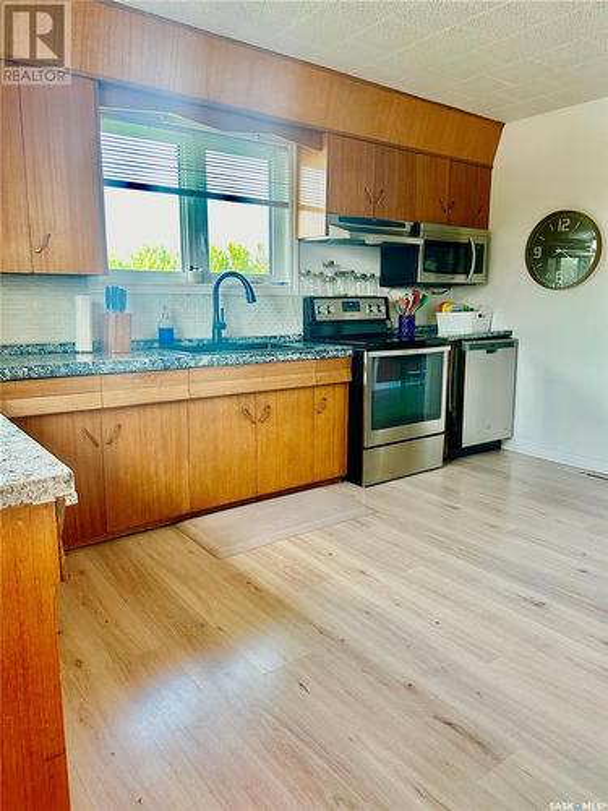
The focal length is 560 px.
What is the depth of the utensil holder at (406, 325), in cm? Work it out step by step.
Edges: (406, 314), (406, 340)
Physical size ~ 19.3 cm
Apparent size = 340 - 314 = 26 px
Distance = focal length * physical size / apparent size = 560 * 19.3 / 26 = 415.7 cm
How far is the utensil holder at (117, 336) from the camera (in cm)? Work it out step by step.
Edges: (117, 311), (117, 355)
Physical size ~ 22.2 cm
Apparent size = 355 - 311 = 44 px
Distance = focal length * physical size / apparent size = 560 * 22.2 / 44 = 282.5 cm
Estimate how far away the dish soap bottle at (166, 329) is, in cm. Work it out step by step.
Edges: (166, 306), (166, 348)
Physical size ~ 24.1 cm
Apparent size = 348 - 306 = 42 px
Distance = focal length * physical size / apparent size = 560 * 24.1 / 42 = 321.3 cm
